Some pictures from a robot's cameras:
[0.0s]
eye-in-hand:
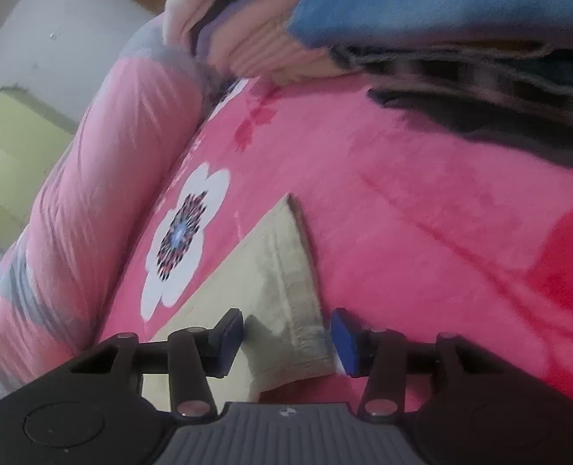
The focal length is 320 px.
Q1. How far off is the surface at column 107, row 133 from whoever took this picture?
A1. Around 52 cm.

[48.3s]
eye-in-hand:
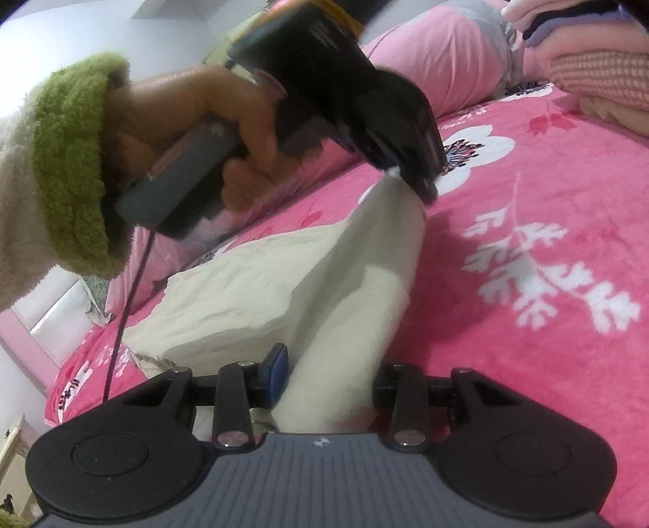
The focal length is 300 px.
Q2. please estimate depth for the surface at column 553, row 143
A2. Around 24 cm.

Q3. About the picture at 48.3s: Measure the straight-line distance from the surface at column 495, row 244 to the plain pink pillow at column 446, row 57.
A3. Around 51 cm.

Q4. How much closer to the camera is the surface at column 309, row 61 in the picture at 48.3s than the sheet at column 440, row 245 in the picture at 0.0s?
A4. 3 cm.

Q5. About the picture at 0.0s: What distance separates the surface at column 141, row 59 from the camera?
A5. Around 55 cm.

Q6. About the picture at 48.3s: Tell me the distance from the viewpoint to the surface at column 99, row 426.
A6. Around 5 cm.

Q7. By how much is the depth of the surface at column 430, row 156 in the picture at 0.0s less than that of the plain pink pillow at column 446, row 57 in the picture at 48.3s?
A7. 27 cm.

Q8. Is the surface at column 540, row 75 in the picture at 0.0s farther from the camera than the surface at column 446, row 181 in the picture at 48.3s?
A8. No.

